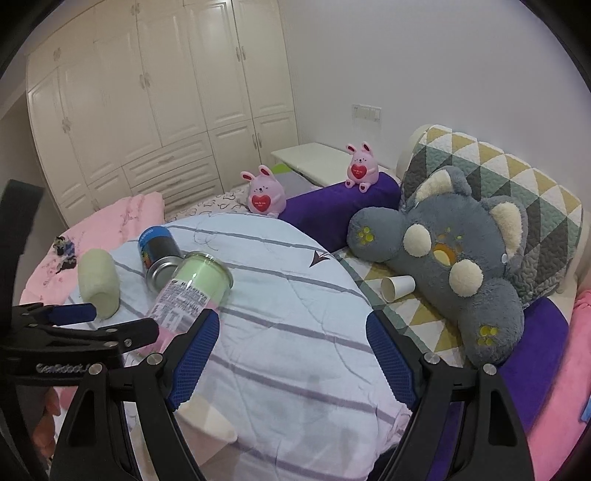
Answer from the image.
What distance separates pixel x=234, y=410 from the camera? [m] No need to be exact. about 0.16m
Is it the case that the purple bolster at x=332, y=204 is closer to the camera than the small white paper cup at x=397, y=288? no
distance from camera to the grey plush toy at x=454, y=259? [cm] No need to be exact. about 46cm
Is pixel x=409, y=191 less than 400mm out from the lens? no
